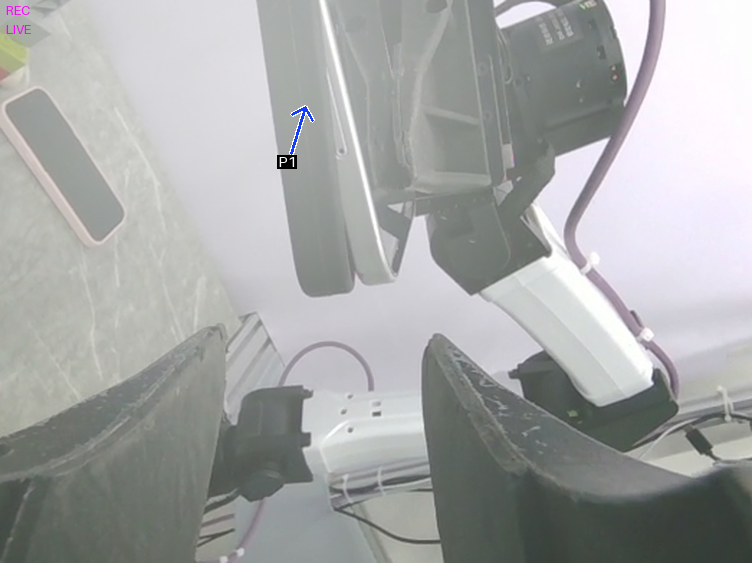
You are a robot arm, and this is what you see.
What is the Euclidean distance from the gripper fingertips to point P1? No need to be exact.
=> 2 inches
